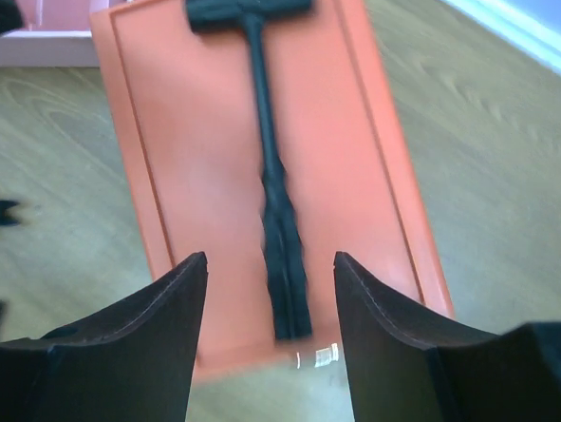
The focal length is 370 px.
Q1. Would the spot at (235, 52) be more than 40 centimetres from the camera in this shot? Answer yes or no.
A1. No

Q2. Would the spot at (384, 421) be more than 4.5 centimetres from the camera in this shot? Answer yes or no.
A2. Yes

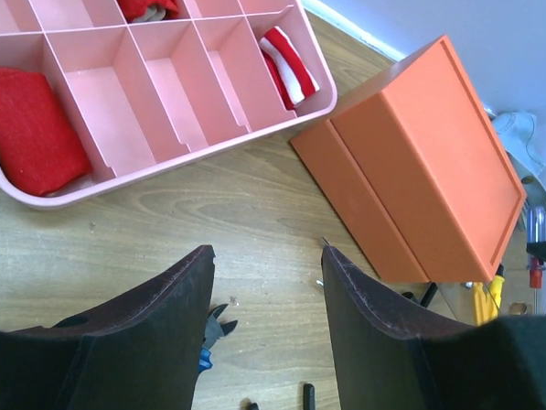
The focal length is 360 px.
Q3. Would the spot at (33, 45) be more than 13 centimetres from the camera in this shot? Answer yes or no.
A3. Yes

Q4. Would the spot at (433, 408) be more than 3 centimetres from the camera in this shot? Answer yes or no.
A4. Yes

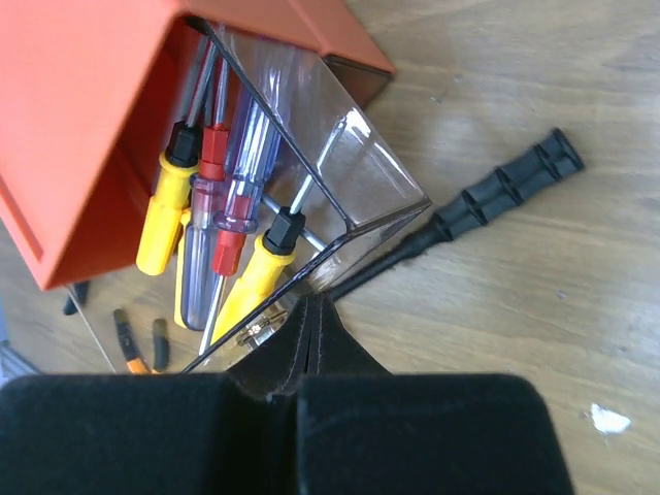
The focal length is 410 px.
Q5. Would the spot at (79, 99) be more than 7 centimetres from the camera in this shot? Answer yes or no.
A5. Yes

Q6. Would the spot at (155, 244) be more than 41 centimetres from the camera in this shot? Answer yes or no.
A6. No

